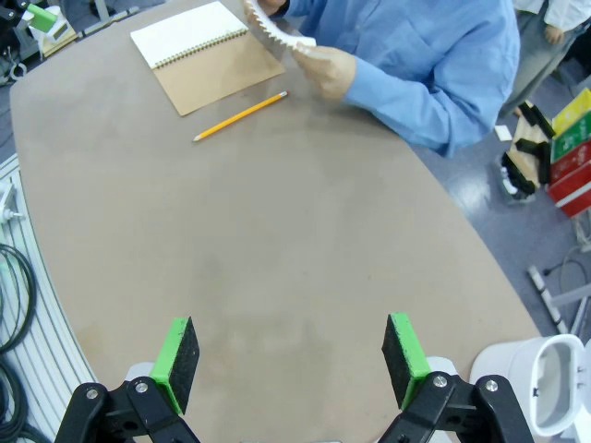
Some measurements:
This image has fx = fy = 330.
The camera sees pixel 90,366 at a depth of 361 millimeters.
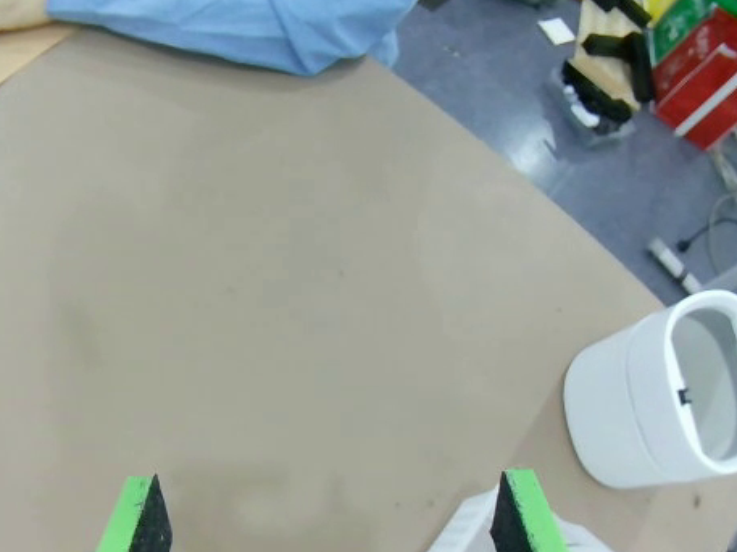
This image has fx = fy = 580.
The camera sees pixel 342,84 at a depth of 545 millimeters.
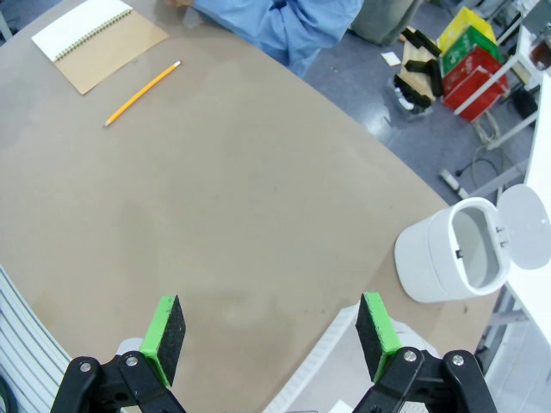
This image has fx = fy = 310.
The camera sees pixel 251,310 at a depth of 411 millimeters.
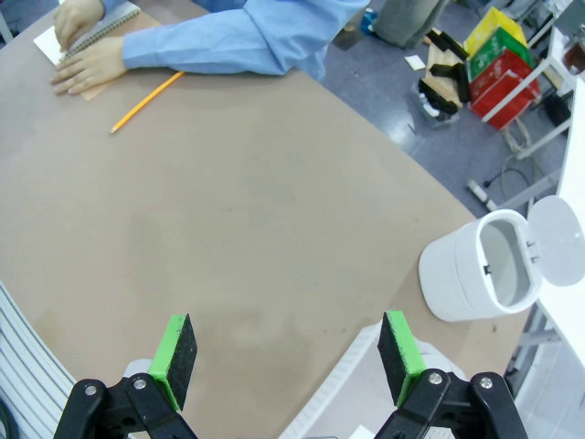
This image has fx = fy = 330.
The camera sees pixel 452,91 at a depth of 1839 millimeters.
